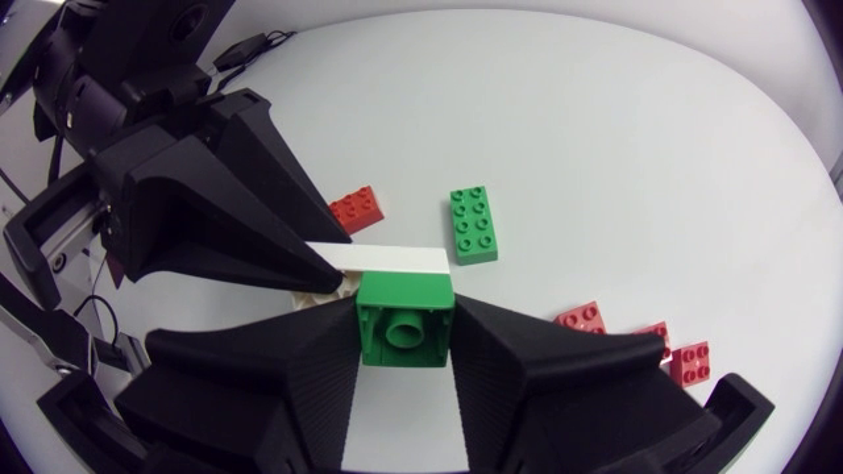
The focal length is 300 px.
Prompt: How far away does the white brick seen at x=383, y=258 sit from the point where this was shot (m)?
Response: It's roughly 0.118m from the lens.

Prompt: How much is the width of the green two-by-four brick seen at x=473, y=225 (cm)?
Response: Approximately 3.1cm.

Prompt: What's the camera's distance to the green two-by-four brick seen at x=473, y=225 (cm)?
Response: That's 23.6cm.

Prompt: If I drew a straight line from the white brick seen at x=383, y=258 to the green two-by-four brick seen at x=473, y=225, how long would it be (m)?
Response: 0.133m or so.

